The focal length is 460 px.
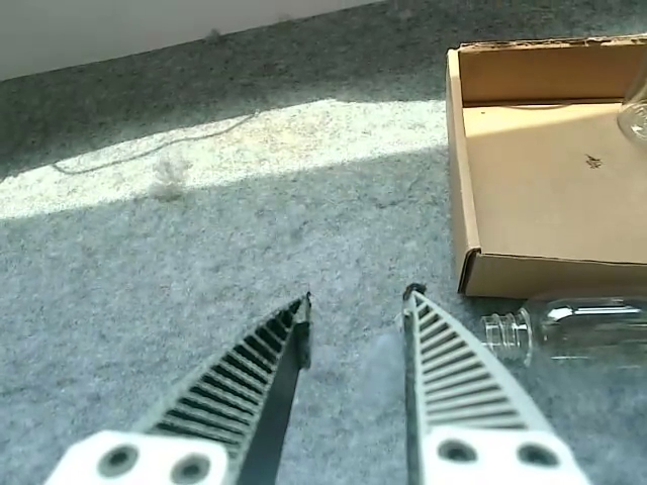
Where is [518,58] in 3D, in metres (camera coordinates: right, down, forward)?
(0.119, -0.112, 0.279)

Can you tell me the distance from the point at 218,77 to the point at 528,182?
0.24 meters

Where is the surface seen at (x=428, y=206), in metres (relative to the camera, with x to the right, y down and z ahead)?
(0.061, -0.020, 0.266)

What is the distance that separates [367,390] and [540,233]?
125 mm

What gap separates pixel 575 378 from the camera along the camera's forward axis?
0.665 ft

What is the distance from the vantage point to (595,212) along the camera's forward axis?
0.25 meters

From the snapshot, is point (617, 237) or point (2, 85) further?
point (2, 85)

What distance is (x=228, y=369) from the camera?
10.4 cm

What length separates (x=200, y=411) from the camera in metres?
0.09

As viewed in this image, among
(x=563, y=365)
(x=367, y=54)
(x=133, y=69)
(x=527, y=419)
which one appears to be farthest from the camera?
(x=133, y=69)

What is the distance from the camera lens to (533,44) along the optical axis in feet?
0.90

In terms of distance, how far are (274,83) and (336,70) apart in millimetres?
48

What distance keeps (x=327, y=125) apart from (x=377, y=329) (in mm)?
155

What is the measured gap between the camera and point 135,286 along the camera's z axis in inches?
10.29

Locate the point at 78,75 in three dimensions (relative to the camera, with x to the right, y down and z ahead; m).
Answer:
(-0.208, -0.141, 0.389)

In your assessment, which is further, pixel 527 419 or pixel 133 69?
pixel 133 69

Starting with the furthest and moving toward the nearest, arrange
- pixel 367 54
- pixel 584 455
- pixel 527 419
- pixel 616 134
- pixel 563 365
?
1. pixel 367 54
2. pixel 616 134
3. pixel 563 365
4. pixel 584 455
5. pixel 527 419

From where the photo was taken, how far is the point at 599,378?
0.20 metres

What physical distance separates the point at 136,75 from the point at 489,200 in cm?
29.8

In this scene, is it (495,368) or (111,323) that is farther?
(111,323)

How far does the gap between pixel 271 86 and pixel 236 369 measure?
0.29 meters

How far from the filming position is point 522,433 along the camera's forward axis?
0.08 m

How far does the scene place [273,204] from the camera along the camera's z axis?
0.28 meters
